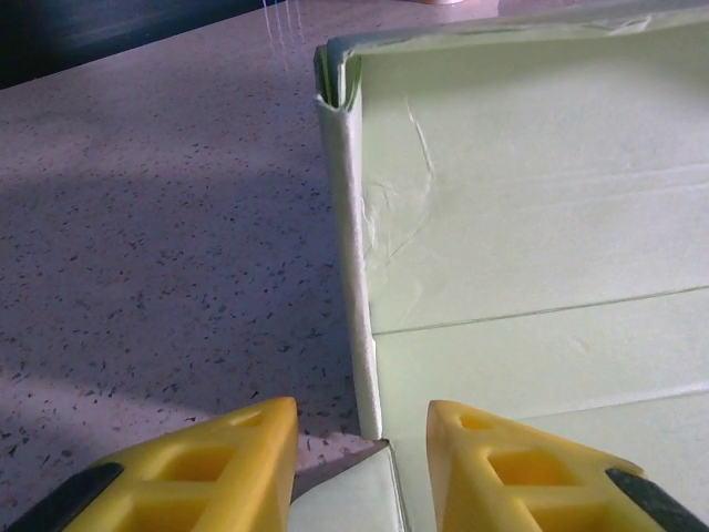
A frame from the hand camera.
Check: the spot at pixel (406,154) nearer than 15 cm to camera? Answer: Yes.
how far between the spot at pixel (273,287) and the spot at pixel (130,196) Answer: 12.0 cm.
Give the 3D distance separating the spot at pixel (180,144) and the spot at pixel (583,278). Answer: 25.2 cm.
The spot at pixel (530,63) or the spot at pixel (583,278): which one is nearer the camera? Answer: The spot at pixel (530,63).
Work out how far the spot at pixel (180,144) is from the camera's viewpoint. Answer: 28.4 cm.
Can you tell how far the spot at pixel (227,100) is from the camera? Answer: 33.2 cm.
